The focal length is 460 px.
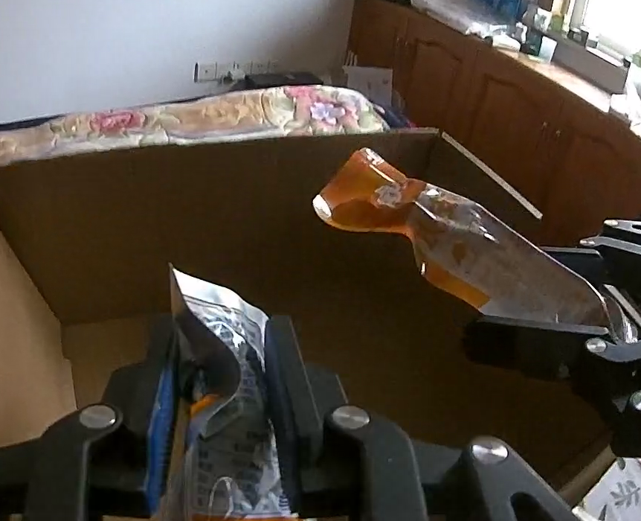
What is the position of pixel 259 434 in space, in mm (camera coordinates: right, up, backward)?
(-13, -41, -102)

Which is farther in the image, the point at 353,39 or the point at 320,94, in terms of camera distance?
the point at 353,39

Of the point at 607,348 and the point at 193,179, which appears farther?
the point at 193,179

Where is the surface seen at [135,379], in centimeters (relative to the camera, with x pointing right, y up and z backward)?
(-3.8, -2.6, -8.9)

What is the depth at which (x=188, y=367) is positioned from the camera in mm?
108

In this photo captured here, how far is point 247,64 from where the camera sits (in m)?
1.88

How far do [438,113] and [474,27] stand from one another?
1.272 ft

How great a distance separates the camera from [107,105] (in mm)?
1664

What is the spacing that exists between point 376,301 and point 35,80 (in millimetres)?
1717

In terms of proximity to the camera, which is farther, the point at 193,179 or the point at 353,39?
the point at 353,39

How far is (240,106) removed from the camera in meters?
1.10

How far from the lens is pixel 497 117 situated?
4.857 feet

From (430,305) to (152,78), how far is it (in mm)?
1743

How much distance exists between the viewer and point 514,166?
4.855ft

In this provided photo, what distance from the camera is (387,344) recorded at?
12.40 inches

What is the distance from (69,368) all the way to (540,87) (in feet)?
4.91

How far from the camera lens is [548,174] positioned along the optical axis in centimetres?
136.4
